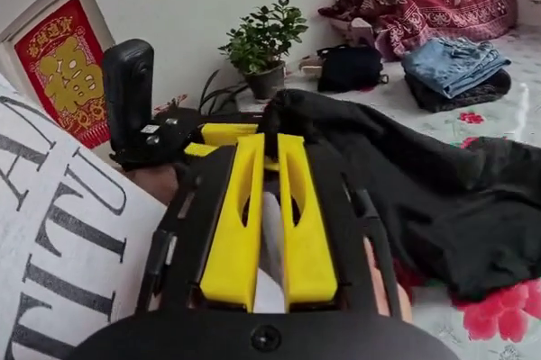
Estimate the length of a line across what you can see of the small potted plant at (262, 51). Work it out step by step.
Real span ~ 42.6 cm
Endpoints: (240, 74), (300, 14)
Span in the image = sqrt((300 - 240)**2 + (74 - 14)**2) = 85 px
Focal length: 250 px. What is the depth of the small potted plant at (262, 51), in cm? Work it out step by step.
Distance = focal length * real span / span in the image = 250 * 42.6 / 85 = 125.3 cm
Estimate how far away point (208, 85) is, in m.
1.664
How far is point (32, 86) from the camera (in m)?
1.600
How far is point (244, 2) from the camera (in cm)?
152.2
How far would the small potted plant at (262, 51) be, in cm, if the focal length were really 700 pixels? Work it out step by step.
Distance = focal length * real span / span in the image = 700 * 42.6 / 85 = 350.8 cm
